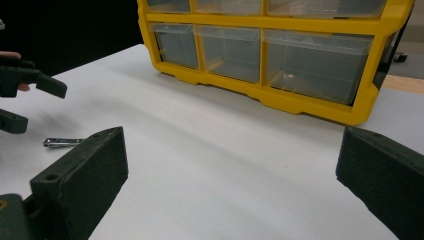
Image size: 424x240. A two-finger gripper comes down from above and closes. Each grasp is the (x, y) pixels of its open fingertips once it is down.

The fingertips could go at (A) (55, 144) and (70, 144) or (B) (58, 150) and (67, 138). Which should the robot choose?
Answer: B

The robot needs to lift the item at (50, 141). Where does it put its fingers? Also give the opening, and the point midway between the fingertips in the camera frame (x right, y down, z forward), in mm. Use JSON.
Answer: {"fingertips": [[56, 152], [68, 137]], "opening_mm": 33, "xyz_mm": [-207, 35, 301]}

